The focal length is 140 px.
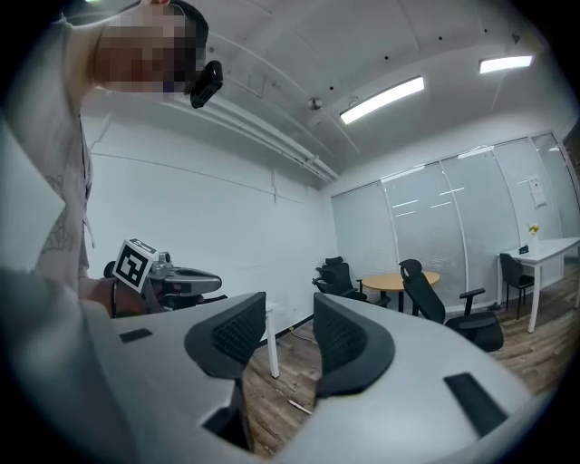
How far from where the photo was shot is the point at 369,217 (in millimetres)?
2210

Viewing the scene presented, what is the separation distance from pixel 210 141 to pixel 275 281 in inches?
80.93

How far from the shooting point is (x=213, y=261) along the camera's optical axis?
1302 millimetres

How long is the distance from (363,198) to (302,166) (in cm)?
124.3

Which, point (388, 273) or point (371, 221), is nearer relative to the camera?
point (388, 273)

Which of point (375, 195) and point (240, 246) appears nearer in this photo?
point (240, 246)

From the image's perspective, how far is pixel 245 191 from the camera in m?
1.716

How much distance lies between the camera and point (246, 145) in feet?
6.077

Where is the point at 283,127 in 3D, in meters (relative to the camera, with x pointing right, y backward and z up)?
(-0.142, -2.268, 1.965)

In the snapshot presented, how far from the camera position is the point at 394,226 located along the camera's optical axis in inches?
74.75

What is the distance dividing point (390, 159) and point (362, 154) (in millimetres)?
551

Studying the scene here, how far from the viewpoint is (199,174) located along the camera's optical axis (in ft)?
4.355

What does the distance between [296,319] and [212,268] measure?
4.842 ft

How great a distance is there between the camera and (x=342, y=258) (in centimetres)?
245.2

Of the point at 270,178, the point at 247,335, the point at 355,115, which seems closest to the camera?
the point at 247,335

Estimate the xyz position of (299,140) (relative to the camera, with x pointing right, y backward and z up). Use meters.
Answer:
(0.180, -2.492, 1.825)

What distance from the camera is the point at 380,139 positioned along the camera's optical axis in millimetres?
2017

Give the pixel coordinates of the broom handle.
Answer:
[300, 407]
